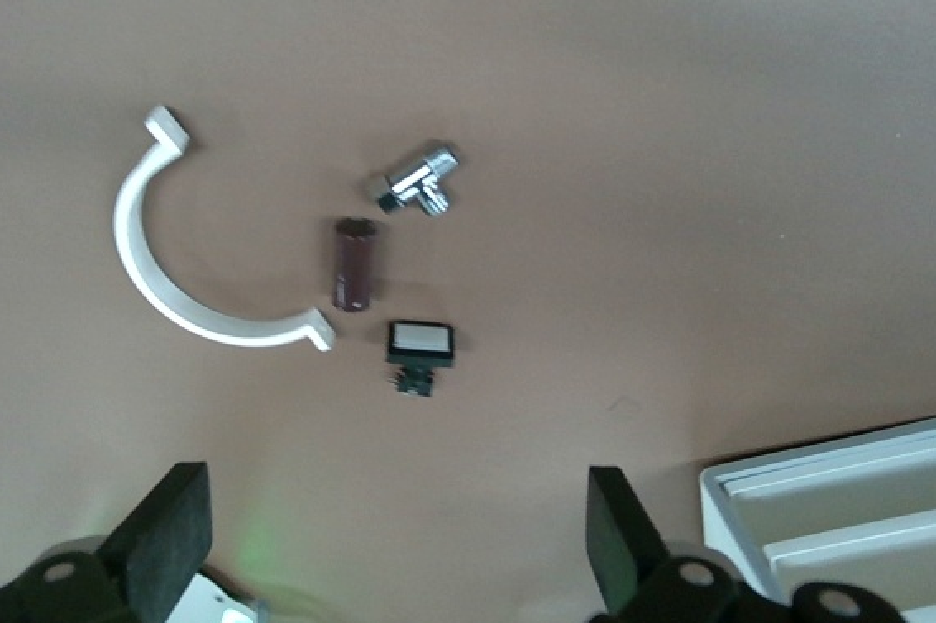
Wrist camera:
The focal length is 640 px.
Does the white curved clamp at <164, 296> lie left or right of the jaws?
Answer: Confirmed: left.
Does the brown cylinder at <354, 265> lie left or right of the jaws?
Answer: Confirmed: left.
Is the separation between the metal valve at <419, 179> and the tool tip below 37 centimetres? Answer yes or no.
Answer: yes
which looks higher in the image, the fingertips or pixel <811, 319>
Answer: Pixel <811, 319> is higher in the image.
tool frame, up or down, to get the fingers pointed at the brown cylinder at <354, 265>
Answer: To aim directly at the brown cylinder at <354, 265>, the end effector must shift, in its own frame, up.
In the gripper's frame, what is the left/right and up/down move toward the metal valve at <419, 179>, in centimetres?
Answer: In gripper coordinates, pointing the fingers straight at the metal valve at <419, 179> calls for a shift of 0.3 centimetres to the left and 9.1 centimetres up.
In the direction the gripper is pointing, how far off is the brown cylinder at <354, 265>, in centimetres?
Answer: 27.8 centimetres from the fingertips.
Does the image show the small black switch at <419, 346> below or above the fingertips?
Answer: The small black switch at <419, 346> appears above the fingertips in the image.
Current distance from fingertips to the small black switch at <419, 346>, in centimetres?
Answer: Around 30.5 centimetres, I'd say.
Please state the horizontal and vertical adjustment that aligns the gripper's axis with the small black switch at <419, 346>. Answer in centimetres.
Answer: It's 0.4 centimetres to the left and 2.9 centimetres down.
